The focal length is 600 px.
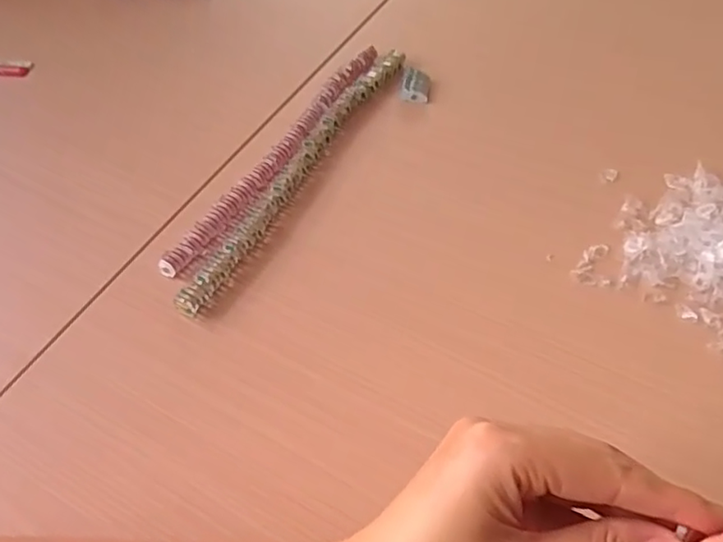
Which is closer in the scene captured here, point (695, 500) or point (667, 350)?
point (695, 500)

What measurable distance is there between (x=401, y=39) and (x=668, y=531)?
0.502 metres

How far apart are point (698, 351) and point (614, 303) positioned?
5.0 centimetres

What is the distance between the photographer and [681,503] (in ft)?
0.707

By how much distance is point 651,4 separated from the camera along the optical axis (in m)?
0.650

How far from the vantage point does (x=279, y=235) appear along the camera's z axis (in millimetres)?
400

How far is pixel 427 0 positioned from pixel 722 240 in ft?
1.262

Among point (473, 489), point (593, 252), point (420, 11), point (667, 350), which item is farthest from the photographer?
point (420, 11)

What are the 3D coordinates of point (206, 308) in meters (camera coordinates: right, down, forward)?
(-0.094, 0.022, 0.361)

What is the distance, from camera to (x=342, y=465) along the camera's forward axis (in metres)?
0.320

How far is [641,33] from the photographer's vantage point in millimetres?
655

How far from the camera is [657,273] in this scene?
377 millimetres

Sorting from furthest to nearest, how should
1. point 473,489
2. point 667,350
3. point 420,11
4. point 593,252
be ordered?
point 420,11
point 593,252
point 667,350
point 473,489

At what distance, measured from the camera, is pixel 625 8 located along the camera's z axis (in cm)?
65.5

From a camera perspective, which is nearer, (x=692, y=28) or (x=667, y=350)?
(x=667, y=350)

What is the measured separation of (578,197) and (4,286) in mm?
643

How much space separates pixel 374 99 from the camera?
480 mm

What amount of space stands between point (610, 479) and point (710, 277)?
213 mm

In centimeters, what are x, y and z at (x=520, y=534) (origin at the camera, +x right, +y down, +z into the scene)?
(5.5, 9.1, 21.4)

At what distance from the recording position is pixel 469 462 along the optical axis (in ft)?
0.703

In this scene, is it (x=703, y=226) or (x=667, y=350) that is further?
(x=703, y=226)

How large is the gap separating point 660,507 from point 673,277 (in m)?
0.199

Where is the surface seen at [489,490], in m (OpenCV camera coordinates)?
(0.043, 0.075, 0.210)
